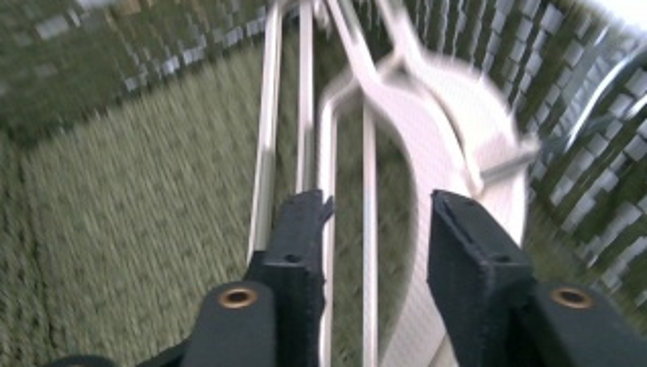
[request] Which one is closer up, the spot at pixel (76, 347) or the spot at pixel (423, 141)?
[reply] The nearer to the camera, of the spot at pixel (76, 347) and the spot at pixel (423, 141), is the spot at pixel (423, 141).
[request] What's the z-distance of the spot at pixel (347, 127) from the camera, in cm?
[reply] Seen from the camera, the spot at pixel (347, 127) lies at a depth of 27.8 centimetres.
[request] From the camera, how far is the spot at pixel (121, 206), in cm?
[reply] The depth of the spot at pixel (121, 206) is 27.1 centimetres.
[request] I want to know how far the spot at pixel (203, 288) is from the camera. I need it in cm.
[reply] The camera is separated from the spot at pixel (203, 288) by 23.6 centimetres.
